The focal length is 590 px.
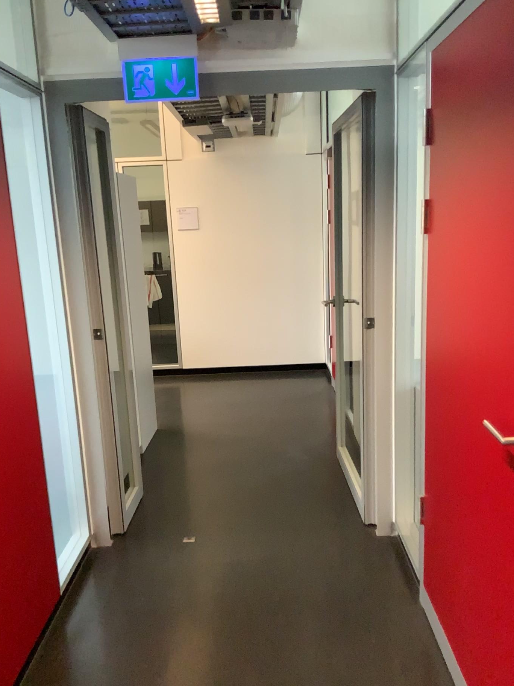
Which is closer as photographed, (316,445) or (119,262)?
(119,262)

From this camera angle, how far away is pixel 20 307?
7.24 ft

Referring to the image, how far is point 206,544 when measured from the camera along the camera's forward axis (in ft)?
9.70

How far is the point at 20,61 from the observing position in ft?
8.00

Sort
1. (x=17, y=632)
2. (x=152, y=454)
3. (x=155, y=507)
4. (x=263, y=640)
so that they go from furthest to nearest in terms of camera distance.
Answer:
(x=152, y=454), (x=155, y=507), (x=263, y=640), (x=17, y=632)

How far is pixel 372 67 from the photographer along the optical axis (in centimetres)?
253

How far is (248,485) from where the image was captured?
359 cm

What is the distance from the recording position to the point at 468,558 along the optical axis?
5.89 ft

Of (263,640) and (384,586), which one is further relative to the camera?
(384,586)

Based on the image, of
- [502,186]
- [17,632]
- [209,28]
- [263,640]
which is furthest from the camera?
[209,28]

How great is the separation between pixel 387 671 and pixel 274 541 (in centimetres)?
96

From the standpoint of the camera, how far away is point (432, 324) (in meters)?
2.12

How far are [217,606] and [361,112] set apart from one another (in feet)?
7.35

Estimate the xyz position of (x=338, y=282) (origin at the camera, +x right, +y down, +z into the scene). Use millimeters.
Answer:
(576, -428, 4173)

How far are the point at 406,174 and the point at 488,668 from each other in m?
1.84

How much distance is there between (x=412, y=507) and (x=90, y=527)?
155 cm

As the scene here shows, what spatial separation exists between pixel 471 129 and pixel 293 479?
2500 millimetres

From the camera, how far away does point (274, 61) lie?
2.45 meters

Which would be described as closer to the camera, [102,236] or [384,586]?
[384,586]

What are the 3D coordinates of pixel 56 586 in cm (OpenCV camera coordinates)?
(-82, 100, 243)

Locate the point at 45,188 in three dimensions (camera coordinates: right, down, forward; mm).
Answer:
(-932, -679, 2625)

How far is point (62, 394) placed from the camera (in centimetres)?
271

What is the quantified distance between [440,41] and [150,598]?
2397 mm
